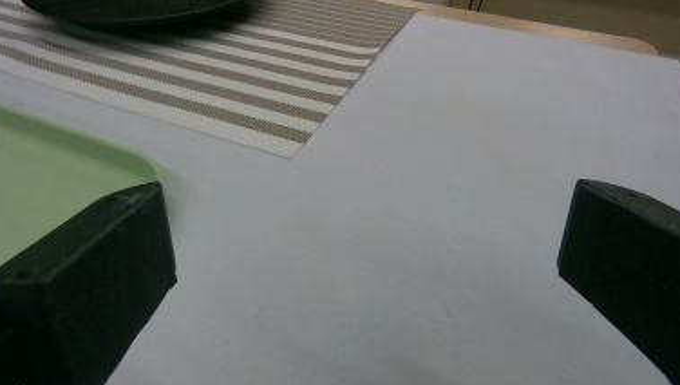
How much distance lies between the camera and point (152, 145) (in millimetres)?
215

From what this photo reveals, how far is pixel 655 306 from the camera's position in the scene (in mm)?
70

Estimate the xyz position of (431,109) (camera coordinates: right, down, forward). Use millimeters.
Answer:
(58, -52, 250)

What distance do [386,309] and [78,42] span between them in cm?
31.7

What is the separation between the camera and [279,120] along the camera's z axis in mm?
235

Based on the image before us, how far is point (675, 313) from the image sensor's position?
0.220 ft

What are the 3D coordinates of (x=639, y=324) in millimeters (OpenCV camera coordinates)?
(56, 25, 73)

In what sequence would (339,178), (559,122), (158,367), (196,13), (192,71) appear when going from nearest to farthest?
1. (158,367)
2. (339,178)
3. (559,122)
4. (192,71)
5. (196,13)

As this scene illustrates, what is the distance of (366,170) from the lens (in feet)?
0.670

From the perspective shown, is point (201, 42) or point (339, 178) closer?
point (339, 178)

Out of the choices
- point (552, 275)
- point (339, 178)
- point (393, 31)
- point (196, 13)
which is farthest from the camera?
point (393, 31)

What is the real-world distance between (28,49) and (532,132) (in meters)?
0.359

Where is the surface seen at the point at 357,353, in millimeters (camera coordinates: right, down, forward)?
(6, 55, 133)

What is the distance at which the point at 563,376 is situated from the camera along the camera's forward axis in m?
0.128

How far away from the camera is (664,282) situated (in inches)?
2.70

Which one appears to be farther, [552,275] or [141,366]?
[552,275]

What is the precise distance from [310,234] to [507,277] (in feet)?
0.273

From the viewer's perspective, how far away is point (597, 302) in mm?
82

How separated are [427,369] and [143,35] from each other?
12.85 inches

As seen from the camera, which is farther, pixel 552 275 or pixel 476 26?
pixel 476 26

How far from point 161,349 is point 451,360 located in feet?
0.324

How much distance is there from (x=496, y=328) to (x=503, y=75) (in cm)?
20.8

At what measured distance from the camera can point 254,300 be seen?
0.483 ft
